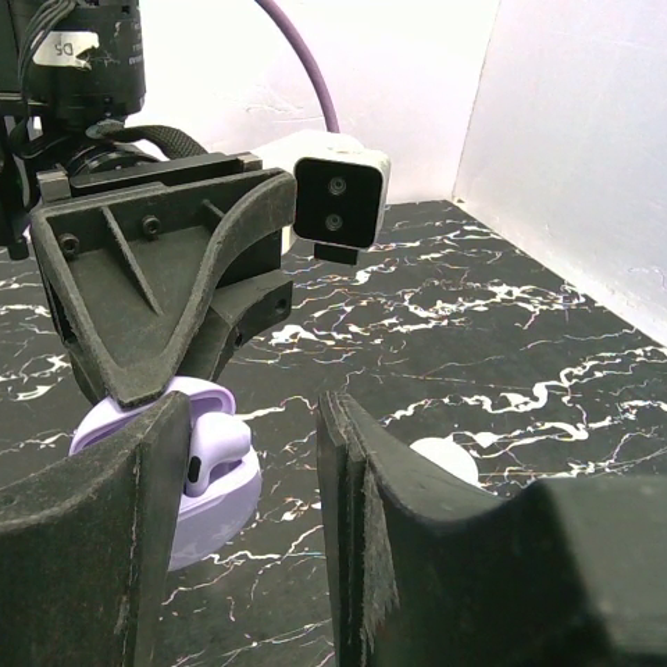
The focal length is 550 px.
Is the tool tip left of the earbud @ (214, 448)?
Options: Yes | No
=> No
